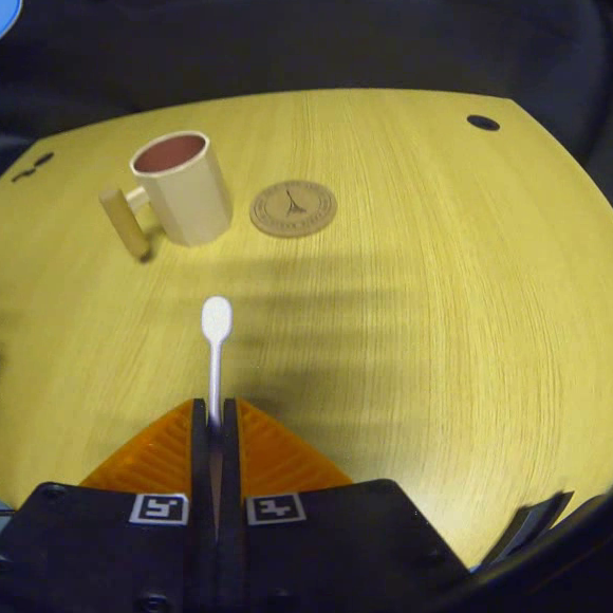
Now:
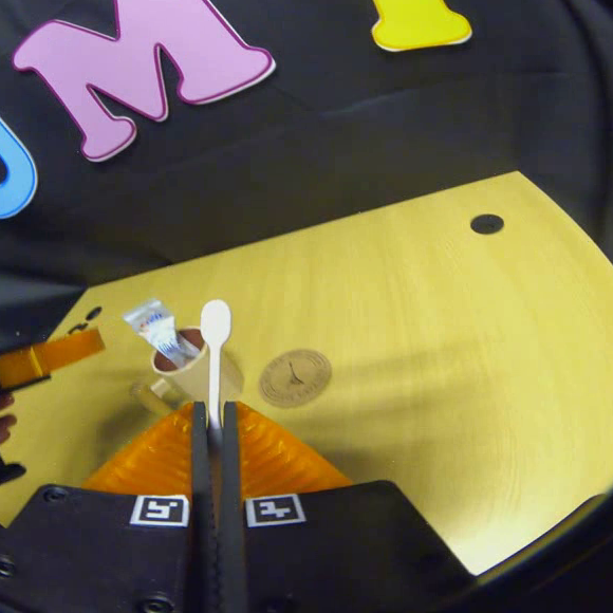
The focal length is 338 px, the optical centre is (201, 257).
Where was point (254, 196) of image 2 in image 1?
[252, 50]
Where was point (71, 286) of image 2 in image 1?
[20, 138]
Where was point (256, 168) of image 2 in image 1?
[263, 24]
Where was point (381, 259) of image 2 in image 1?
[377, 130]
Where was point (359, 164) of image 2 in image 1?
[367, 46]
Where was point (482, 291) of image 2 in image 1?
[477, 177]
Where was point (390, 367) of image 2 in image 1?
[392, 220]
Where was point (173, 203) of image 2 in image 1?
[164, 45]
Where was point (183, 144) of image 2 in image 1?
out of view
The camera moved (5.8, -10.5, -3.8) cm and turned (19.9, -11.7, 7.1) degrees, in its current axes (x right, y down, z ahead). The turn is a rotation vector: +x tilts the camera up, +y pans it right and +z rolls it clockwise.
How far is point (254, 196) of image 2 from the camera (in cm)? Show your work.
Same point in image 1: (252, 50)
Lens distortion: too large to triangulate
Depth ≈ 59.2 cm
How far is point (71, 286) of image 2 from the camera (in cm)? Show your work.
Same point in image 1: (20, 138)
Lens distortion: too large to triangulate
Depth ≈ 85.1 cm
